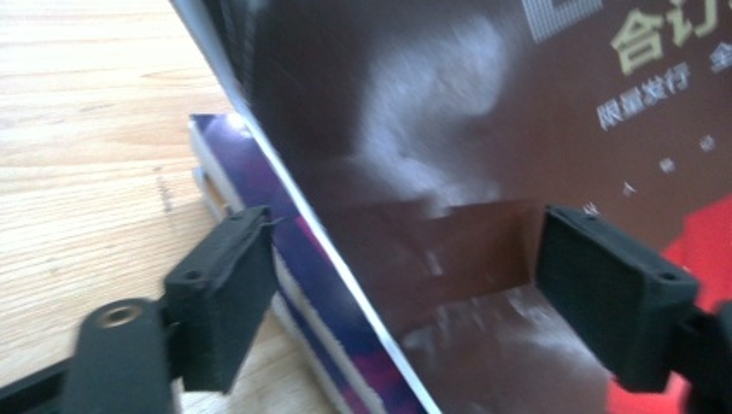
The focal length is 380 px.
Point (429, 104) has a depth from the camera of 4 inches.
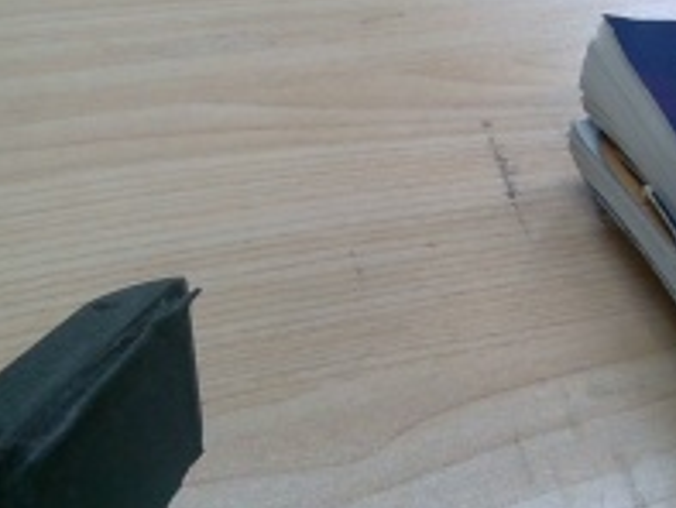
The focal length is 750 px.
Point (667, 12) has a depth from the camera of 9 inches.
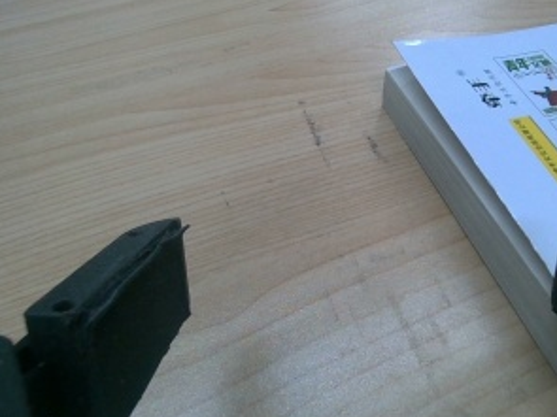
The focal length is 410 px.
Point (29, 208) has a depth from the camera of 7 inches.
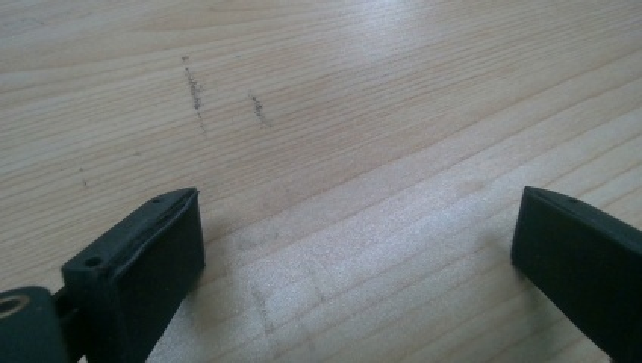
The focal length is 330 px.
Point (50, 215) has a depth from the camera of 4 inches.
